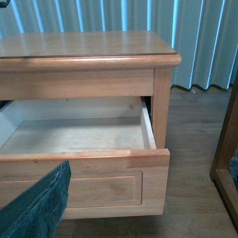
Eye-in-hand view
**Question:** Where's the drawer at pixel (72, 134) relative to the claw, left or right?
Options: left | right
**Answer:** left

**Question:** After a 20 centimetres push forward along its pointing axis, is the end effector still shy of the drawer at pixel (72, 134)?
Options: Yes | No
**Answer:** Yes

